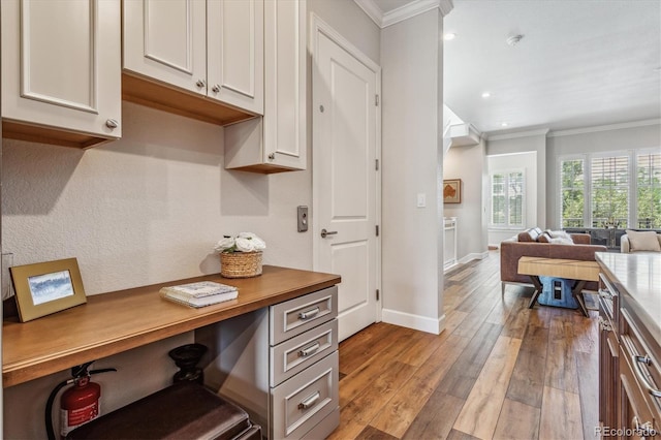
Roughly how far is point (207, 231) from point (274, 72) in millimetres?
841

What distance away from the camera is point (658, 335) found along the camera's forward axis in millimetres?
619

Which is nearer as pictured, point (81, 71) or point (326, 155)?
point (81, 71)

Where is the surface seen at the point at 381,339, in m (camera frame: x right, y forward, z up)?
(0.42, 2.69, -0.98)

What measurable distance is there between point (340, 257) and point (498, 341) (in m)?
1.48

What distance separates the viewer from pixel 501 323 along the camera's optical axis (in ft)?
10.2

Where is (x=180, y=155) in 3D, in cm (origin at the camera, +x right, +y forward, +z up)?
(-70, 153, 30)

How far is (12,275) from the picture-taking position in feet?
3.06

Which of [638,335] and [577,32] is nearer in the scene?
[638,335]

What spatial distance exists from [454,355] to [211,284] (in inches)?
75.6

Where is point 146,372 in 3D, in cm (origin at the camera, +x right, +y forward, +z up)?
(-80, 142, -66)

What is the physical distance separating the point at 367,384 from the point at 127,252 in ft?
4.97

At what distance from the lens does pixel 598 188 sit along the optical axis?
7.45 m

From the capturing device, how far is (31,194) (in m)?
1.11

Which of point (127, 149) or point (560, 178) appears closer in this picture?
point (127, 149)

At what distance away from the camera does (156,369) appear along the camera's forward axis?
4.79 feet

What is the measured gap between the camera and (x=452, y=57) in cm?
397

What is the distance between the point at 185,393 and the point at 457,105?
600cm

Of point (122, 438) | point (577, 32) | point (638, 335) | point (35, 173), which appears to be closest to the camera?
point (638, 335)

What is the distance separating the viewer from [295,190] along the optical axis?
85.7 inches

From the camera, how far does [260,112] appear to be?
1.51 m

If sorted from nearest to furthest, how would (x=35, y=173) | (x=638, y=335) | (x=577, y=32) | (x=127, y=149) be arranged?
(x=638, y=335), (x=35, y=173), (x=127, y=149), (x=577, y=32)

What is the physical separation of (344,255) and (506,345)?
1.47m
